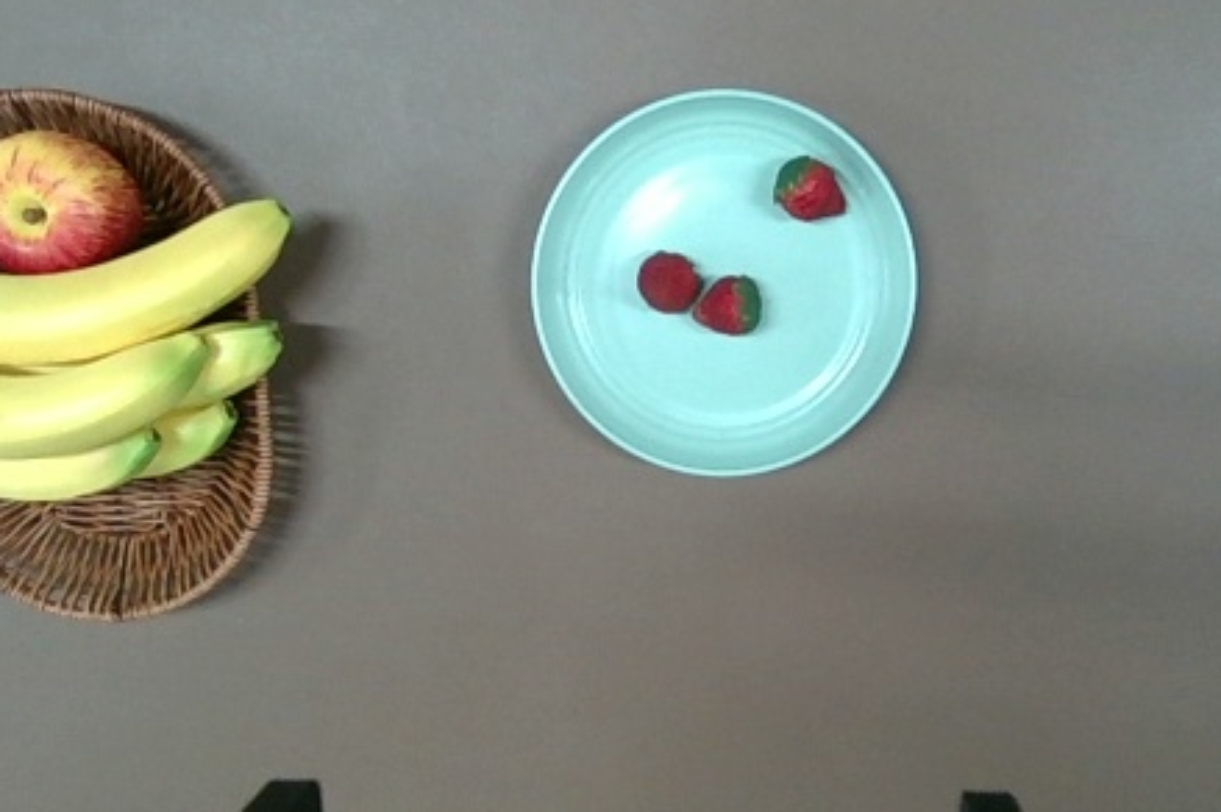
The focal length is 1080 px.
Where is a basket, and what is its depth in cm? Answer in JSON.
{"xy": [134, 551], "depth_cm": 60.4}
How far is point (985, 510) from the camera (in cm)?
60.5
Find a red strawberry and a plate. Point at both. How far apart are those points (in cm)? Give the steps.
Red strawberry: at (807, 190), depth ≈ 53.9 cm
Plate: at (680, 176), depth ≈ 56.5 cm
Offset across the image ≈ 6.6 cm
Depth offset = 56.5 - 53.9 = 2.6 cm
Total distance = √(offset across the image² + depth offset²) = √(6.6² + 2.6²) = 7.1 cm
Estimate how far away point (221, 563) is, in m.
0.584
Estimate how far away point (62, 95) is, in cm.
52.8
